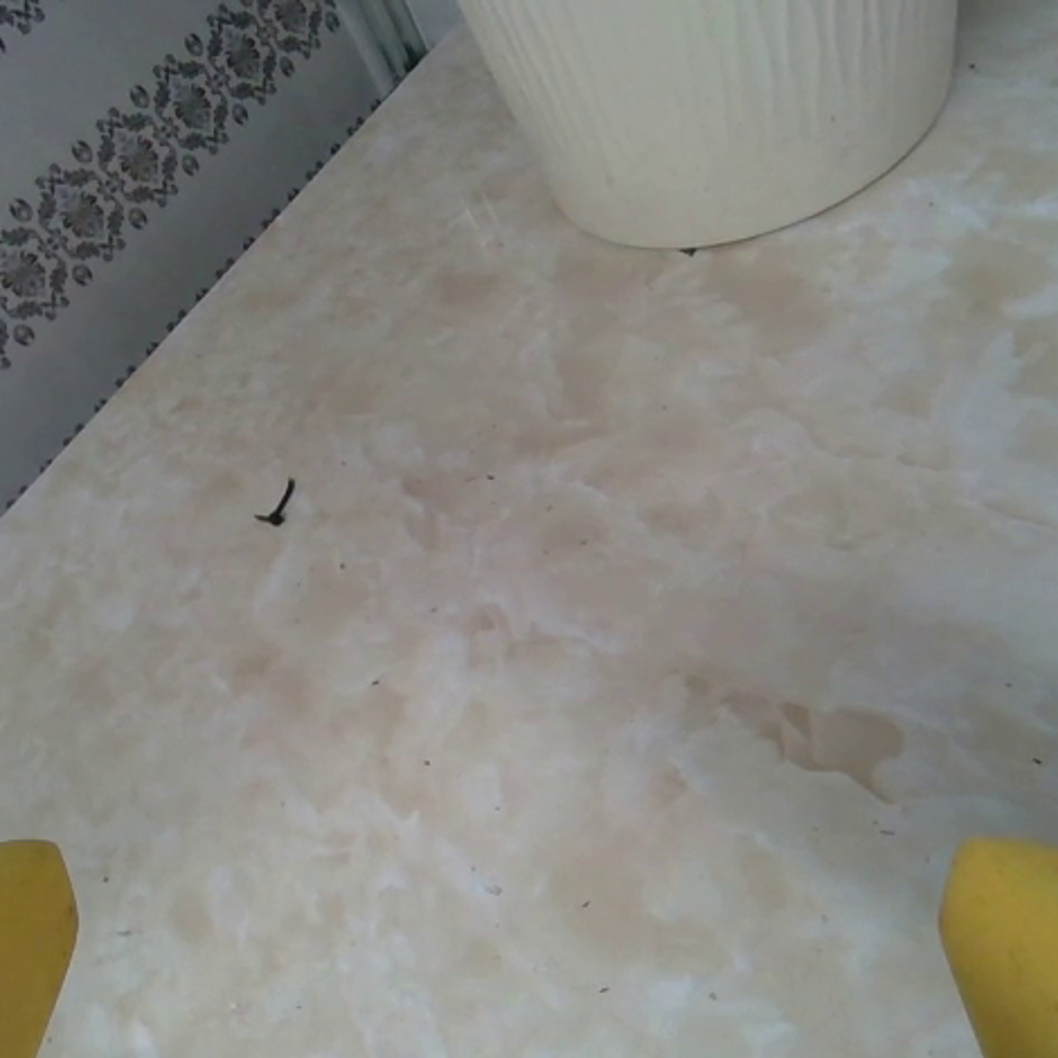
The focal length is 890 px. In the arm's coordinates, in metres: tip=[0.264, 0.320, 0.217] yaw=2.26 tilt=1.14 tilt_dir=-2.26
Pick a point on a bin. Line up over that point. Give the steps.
Bin: pixel (728, 115)
Going straight down, the gripper lands: below the picture
Gap right in the picture ≈ 0.055 m
Gap up in the picture ≈ 0.354 m
Picture right, in the arm's axes = (cos(yaw), sin(yaw)) = (cos(2.26), sin(2.26)) = (-0.636, 0.772)
Picture up, in the arm's axes = (-sin(yaw), cos(yaw)) = (-0.772, -0.636)
Move = gap right × picture right + gap up × picture up = 0.055 × (-0.636, 0.772) + 0.354 × (-0.772, -0.636) = (-0.308, -0.183) m
Target = tip + move = (0.264, 0.320) + (-0.308, -0.183) = (-0.044, 0.137) m
Distance to move = √((-0.308)² + (-0.183)²) = 0.358 m
Lined up already (within 0.02 m)? 0.358 ≥ 0.02, so no
